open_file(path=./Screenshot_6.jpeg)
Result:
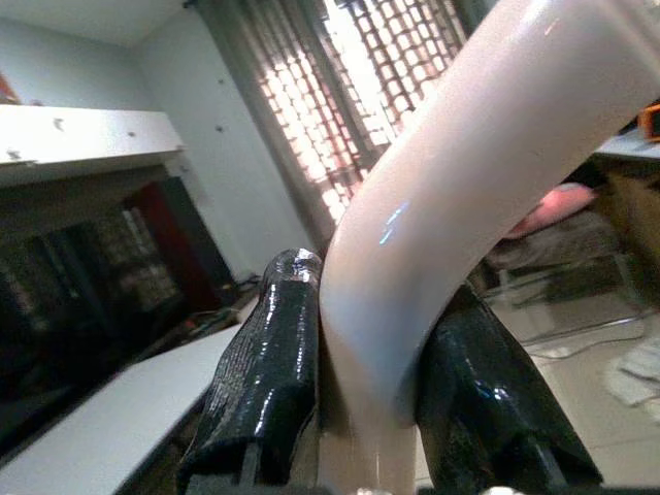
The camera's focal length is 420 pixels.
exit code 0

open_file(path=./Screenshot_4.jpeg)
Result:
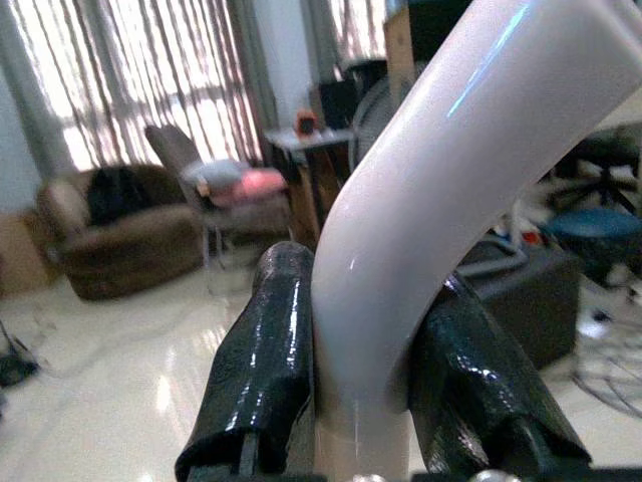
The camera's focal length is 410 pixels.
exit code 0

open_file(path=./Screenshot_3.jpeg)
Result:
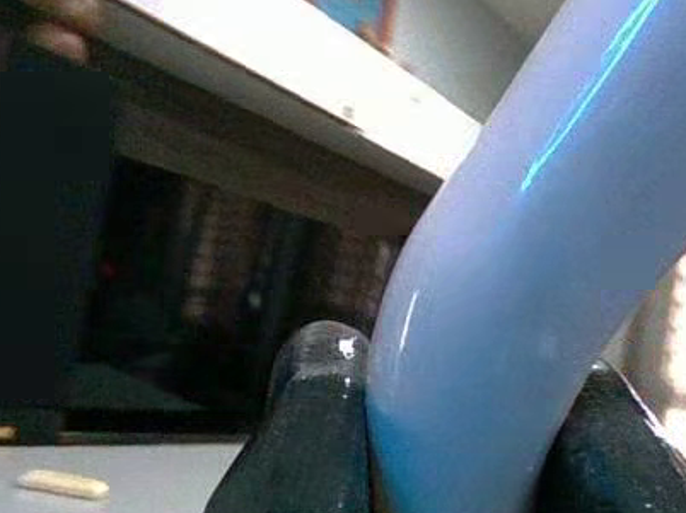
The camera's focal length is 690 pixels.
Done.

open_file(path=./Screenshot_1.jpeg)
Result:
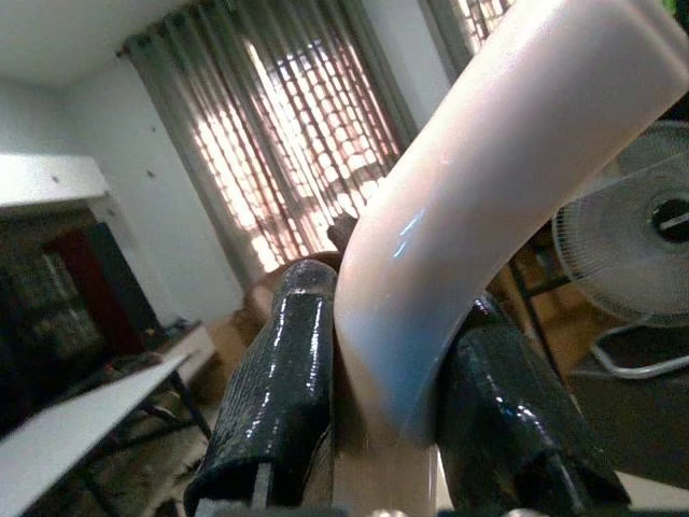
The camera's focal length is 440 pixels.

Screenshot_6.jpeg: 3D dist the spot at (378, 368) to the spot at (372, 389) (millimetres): 4
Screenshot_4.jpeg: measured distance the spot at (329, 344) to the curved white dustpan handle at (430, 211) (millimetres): 29
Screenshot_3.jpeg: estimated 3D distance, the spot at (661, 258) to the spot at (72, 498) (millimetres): 1026
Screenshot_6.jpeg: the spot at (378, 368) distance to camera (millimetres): 68
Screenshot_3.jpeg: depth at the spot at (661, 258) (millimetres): 63
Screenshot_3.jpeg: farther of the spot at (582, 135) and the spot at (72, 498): spot at (72, 498)
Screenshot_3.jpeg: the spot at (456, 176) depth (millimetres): 76
